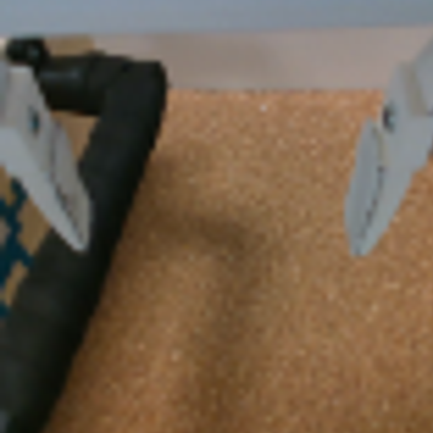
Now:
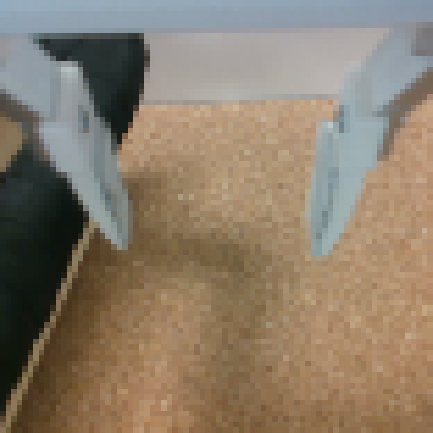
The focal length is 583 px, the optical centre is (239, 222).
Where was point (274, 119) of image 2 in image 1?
[275, 111]
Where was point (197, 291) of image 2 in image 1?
[202, 265]
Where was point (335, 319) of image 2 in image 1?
[314, 295]
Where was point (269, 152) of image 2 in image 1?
[268, 143]
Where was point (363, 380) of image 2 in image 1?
[332, 345]
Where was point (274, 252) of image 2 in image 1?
[268, 235]
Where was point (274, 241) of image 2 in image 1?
[269, 225]
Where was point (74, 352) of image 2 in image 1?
[101, 311]
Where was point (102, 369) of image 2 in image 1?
[124, 326]
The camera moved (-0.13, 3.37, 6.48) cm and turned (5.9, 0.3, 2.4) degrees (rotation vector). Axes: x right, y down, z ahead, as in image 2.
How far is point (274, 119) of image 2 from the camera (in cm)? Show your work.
Match in image 1: (275, 111)
Lens distortion: small
Without the rotation = (275, 111) rotated by (-5.9, -0.3, -2.4) degrees = (268, 171)
Parallax in y = 171 - 119 = 52 px
Pixels from centre = 171 - 222 = -51 px
Depth = (focal length * move down - pixels from centre * move ahead) / parallax = (583 * 3.37 - (-51) * 6.48) / 52 = (1964.71 - (-330.48)) / 52 = 2295.19 / 52 = 44.1 cm
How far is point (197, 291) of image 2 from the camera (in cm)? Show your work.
Match in image 1: (202, 265)
Lens distortion: small
Without the rotation = (202, 265) rotated by (-5.9, -0.3, -2.4) degrees = (202, 328)
Parallax in y = 328 - 291 = 37 px
Pixels from centre = 328 - 222 = 106 px
Depth = (focal length * move down - pixels from centre * move ahead) / parallax = (583 * 3.37 - 106 * 6.48) / 37 = (1964.71 - 686.88) / 37 = 1277.83 / 37 = 34.5 cm
